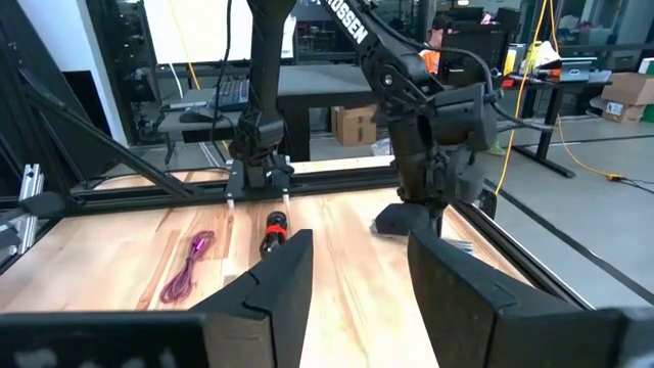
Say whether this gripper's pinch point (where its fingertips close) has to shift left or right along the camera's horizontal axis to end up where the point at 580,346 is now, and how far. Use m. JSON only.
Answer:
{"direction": "right", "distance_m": 0.021}

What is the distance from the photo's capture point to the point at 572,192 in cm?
240.4

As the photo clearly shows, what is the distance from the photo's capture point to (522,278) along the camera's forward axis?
0.440 m

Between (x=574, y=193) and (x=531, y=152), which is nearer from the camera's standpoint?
(x=574, y=193)

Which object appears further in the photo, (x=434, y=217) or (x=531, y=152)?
(x=531, y=152)

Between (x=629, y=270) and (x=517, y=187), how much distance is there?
0.944 meters

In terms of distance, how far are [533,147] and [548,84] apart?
38.68 inches

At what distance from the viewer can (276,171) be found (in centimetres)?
68.1

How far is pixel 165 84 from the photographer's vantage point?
117.82 inches

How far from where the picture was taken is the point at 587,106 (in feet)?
13.491

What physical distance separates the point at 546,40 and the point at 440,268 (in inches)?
146.55

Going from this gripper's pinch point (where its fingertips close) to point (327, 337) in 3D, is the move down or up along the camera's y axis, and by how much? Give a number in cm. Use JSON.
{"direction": "down", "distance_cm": 15.3}

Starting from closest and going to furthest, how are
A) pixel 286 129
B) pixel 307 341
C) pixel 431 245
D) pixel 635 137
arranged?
pixel 431 245
pixel 307 341
pixel 286 129
pixel 635 137

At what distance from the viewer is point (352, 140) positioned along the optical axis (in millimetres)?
3260

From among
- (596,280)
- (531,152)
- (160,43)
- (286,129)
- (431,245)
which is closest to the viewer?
(431,245)

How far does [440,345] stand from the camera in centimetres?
8.1

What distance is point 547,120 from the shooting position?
2.838 metres

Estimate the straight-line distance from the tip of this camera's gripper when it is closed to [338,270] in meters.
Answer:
0.368

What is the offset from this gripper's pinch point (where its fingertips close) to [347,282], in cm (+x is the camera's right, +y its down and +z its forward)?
(0.9, 11.4, 33.2)

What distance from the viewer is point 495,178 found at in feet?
8.672

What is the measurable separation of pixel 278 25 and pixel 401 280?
418 millimetres

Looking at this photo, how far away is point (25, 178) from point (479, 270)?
72.3cm

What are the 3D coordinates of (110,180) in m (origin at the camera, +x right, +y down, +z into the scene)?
(-0.486, -0.006, 0.714)

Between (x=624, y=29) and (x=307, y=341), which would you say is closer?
(x=307, y=341)

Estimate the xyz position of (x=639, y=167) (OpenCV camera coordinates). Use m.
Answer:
(2.574, -0.135, 2.756)

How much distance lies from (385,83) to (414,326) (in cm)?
30.4

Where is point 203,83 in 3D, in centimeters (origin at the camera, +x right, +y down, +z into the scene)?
(-113.5, -87.5, 287.9)
